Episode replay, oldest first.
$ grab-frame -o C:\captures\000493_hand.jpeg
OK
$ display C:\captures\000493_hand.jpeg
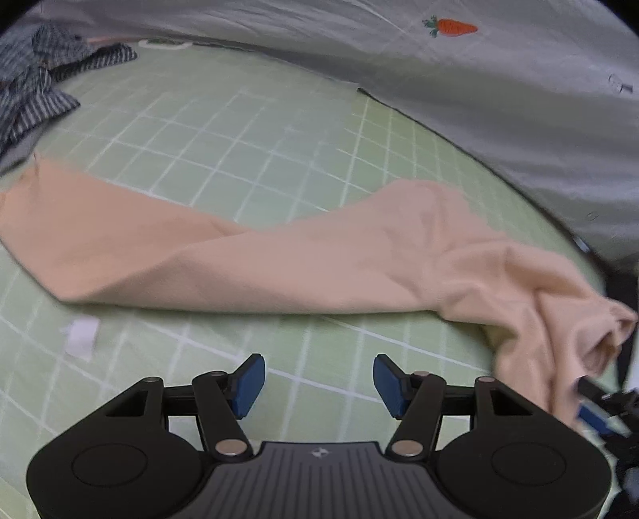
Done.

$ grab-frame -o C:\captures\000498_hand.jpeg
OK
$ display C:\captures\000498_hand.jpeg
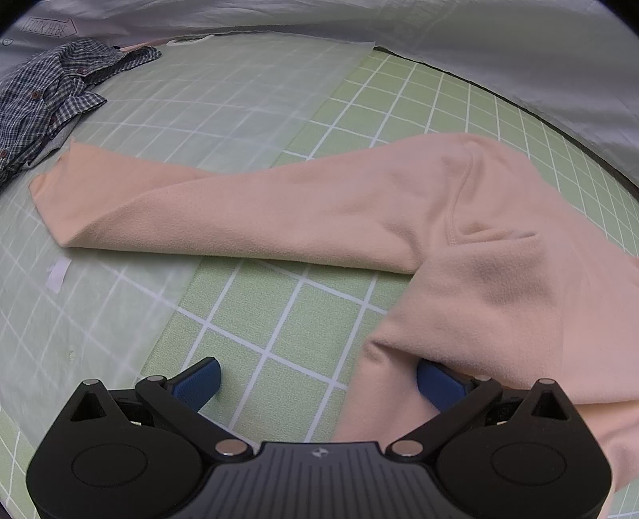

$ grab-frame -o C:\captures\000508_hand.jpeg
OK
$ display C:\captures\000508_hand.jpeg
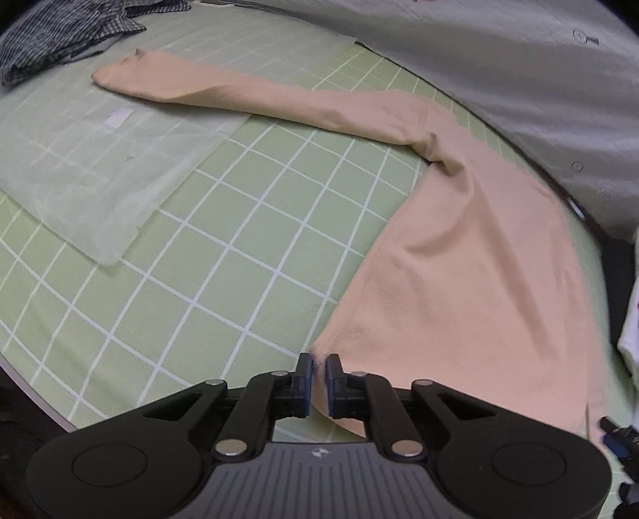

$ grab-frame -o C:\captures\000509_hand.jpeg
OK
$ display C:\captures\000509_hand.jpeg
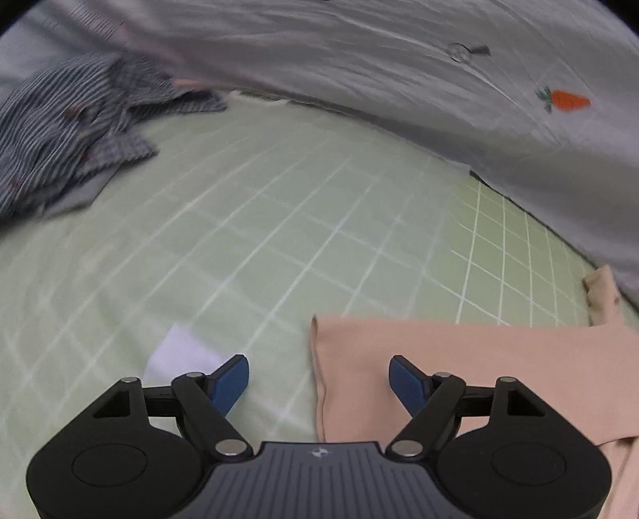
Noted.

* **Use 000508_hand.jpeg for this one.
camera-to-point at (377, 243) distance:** 23.0 cm
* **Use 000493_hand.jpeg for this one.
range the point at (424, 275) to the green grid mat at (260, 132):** 21.0 cm
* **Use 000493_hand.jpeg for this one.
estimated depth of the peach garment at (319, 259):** 22.5 cm
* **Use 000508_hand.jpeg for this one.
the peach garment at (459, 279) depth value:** 25.4 cm
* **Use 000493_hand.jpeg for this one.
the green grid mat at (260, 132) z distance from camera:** 26.5 cm
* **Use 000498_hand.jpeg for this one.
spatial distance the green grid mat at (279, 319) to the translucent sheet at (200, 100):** 25.5 cm
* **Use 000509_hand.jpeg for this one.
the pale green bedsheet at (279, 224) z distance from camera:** 22.7 cm
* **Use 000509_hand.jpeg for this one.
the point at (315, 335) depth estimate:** 17.6 cm
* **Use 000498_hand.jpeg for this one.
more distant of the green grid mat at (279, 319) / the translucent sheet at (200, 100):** The translucent sheet
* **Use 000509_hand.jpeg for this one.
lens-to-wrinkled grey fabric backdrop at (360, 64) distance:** 30.5 cm
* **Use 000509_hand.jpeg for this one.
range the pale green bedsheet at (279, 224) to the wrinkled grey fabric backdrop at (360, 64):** 26.9 cm
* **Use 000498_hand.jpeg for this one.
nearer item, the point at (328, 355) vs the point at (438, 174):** The point at (328, 355)
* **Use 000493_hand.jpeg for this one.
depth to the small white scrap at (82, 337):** 14.5 cm
